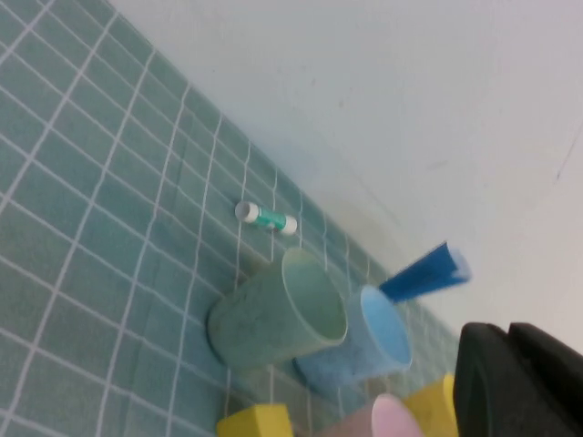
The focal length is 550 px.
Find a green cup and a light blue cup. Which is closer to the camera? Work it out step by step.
Green cup: pixel (286, 314), depth ≈ 36.8 cm
Light blue cup: pixel (375, 350), depth ≈ 43.8 cm
Compare the depths: 36.8 < 43.8
Answer: green cup
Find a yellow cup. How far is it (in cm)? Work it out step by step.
Location: (260, 421)
Endpoints: (220, 420), (290, 420)
Apparent size = 290 - 220 = 70 px
Actual size ≈ 4.6 cm
Distance from the camera = focal length * actual size / apparent size = 550 * 4.6 / 70 = 36.1 cm
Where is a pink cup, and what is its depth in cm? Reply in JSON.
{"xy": [385, 418], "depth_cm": 40.0}
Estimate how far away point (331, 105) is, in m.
0.620
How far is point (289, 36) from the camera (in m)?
0.566
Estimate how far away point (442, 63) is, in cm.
58.7
